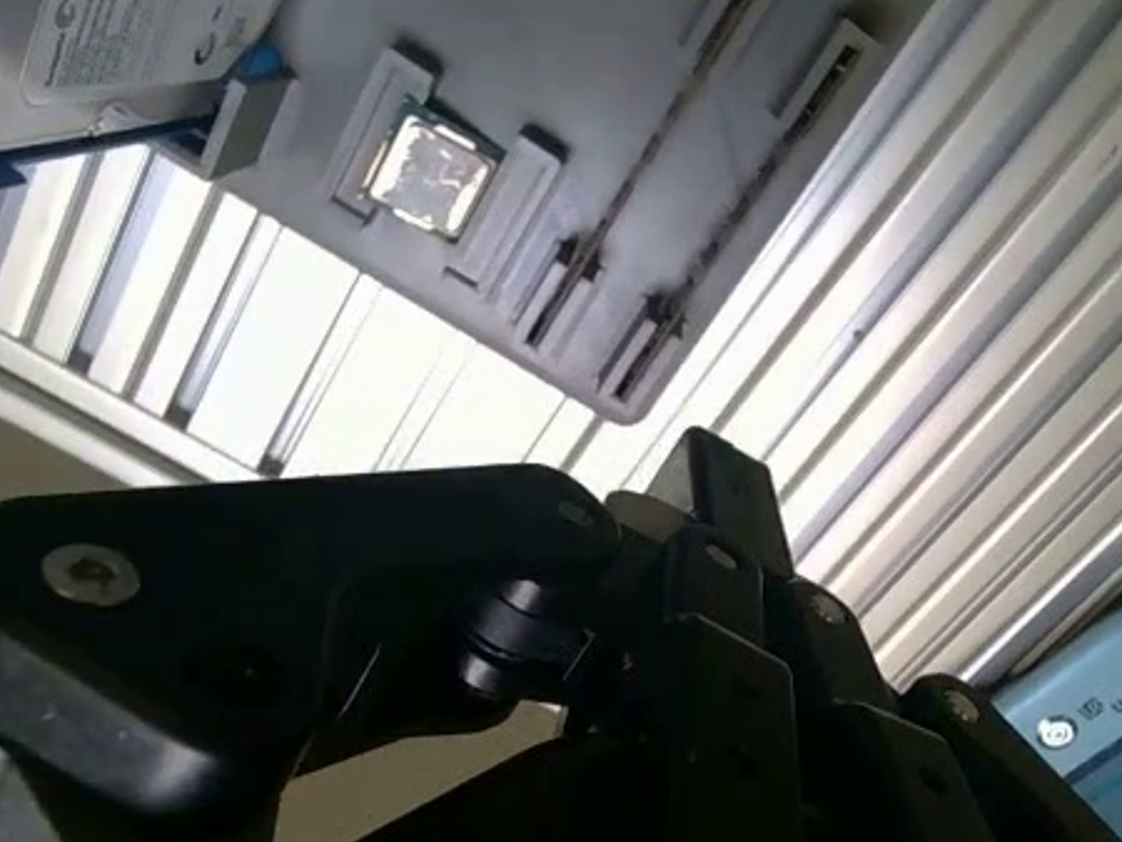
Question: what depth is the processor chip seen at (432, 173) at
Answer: 12.8 inches

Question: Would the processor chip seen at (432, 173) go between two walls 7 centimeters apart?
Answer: Yep

